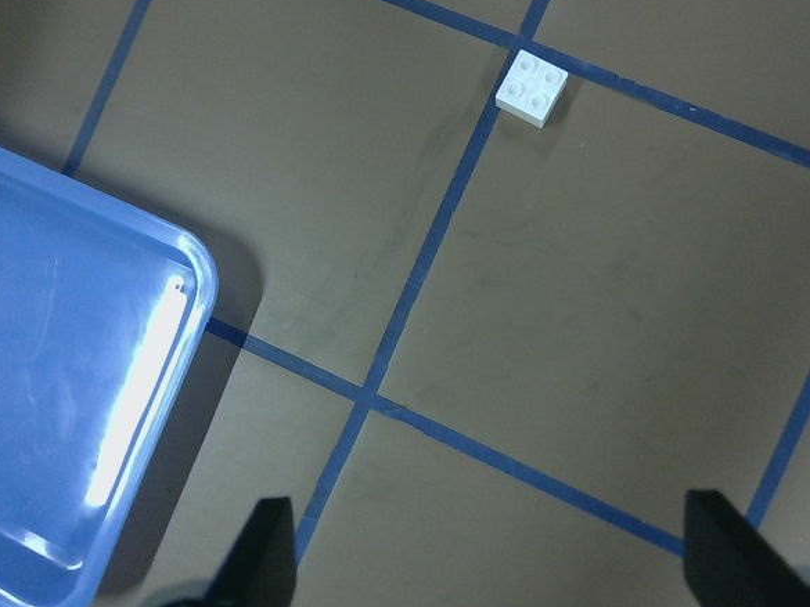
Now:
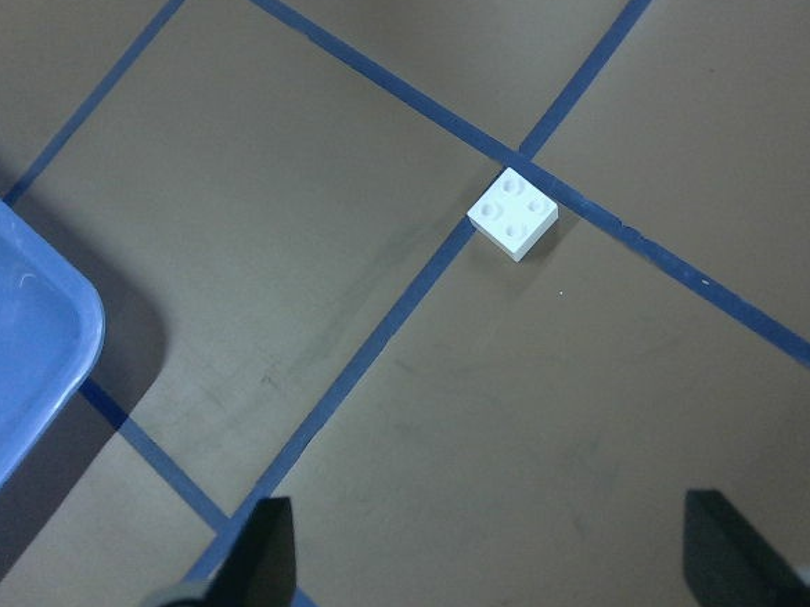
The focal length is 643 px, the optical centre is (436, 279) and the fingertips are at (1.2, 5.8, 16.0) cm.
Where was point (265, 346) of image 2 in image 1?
[348, 248]
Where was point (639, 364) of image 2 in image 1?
[654, 185]
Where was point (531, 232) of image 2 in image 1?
[552, 100]
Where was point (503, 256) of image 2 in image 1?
[528, 126]
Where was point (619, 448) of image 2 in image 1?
[653, 252]
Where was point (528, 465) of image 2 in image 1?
[587, 283]
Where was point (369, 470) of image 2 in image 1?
[464, 321]
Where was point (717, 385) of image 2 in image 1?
[717, 186]
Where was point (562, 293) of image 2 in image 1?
[583, 145]
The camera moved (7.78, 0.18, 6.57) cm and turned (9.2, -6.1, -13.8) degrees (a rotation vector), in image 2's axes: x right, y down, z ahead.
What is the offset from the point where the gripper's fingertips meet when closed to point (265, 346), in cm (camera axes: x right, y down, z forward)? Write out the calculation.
In image 1: (348, 248)
Lens distortion: small
With the camera's turn undone = (348, 248) rotated by (-9.2, 6.1, 13.8) degrees = (414, 339)
Disparity in x = 414 − 265 = 149 px
Pixels from centre = 414 − 436 = -22 px
Depth = (focal length × move right − pixels from centre × move ahead) ÷ disparity = (643 × 7.78 − (-22) × 6.57) ÷ 149 = (5002.54 − (-144.54)) ÷ 149 = 5147.08 ÷ 149 = 34.5 cm
Right of the camera = (x − centre x) × depth ÷ focal length = (265 − 436) × 34.5 ÷ 643 = -9.2 cm
Down from the camera = (y − centre y) × depth ÷ focal length = (346 − 279) × 34.5 ÷ 643 = 3.6 cm
From the fingertips = (right, down, depth) − fingertips = (-9.2, 3.6, 34.5) − (1.2, 5.8, 16.0) = (-10.4, -2.2, 18.5) cm
Would closing now pinch that exact spot? no
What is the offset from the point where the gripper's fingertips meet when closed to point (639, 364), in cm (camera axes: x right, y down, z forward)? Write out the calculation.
In image 1: (654, 185)
Lens distortion: small
With the camera's turn undone = (654, 185) rotated by (-9.2, 6.1, 13.8) degrees = (736, 351)
Disparity in x = 736 − 639 = 97 px
Pixels from centre = 736 − 436 = 300 px
Depth = (focal length × move right − pixels from centre × move ahead) ÷ disparity = (643 × 7.78 − 300 × 6.57) ÷ 97 = (5002.54 − 1971) ÷ 97 = 3031.54 ÷ 97 = 31.3 cm
Right of the camera = (x − centre x) × depth ÷ focal length = (639 − 436) × 31.3 ÷ 643 = 9.9 cm
Down from the camera = (y − centre y) × depth ÷ focal length = (364 − 279) × 31.3 ÷ 643 = 4.1 cm
From the fingertips = (right, down, depth) − fingertips = (9.9, 4.1, 31.3) − (1.2, 5.8, 16.0) = (8.7, -1.7, 15.3) cm
Would closing now pinch that exact spot? no
